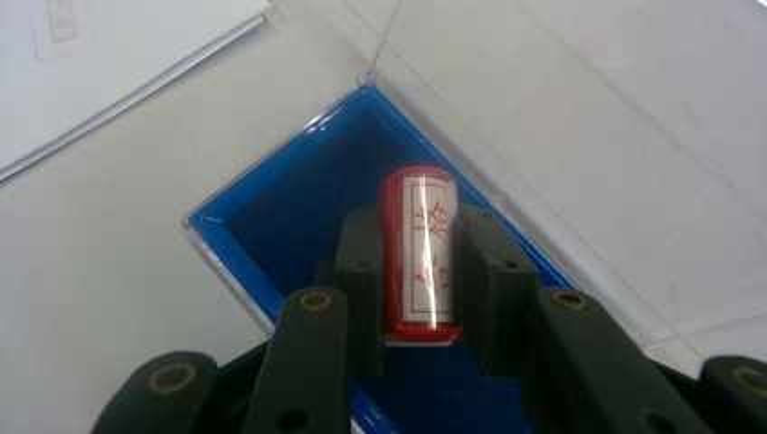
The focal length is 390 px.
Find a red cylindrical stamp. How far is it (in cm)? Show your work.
Location: (418, 190)
Edges: (418, 167), (422, 342)
Size in the image = √((422 − 418)² + (342 − 167)²) = 175 px
Actual size ≈ 4.1 cm
Distance = focal length × actual size ÷ size in the image = 390 × 4.1 ÷ 175 = 9.1 cm
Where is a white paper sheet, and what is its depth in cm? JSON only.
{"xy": [91, 53], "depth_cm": 15.8}
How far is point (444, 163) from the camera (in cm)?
14.6
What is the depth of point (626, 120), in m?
0.173
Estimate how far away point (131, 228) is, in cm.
14.4
